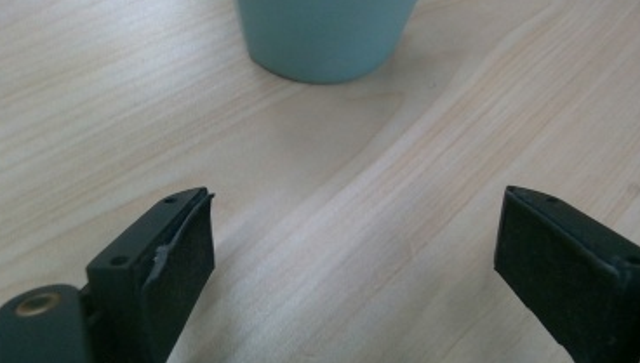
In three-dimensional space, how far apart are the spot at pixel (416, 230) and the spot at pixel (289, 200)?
43 mm
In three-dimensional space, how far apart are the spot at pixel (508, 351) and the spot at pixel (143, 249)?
104 mm
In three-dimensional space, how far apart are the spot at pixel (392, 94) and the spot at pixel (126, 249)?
117 mm
